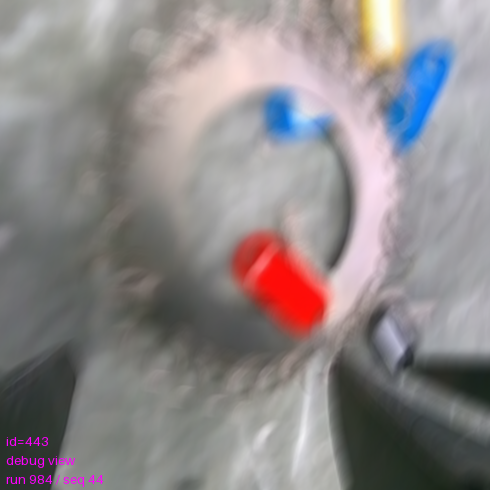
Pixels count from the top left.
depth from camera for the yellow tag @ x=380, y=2 9.6 inches
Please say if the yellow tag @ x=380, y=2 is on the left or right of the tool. Right
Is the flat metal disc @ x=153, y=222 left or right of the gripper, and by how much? Left: 0.8 inches
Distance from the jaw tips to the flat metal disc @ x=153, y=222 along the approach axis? 2.7 inches
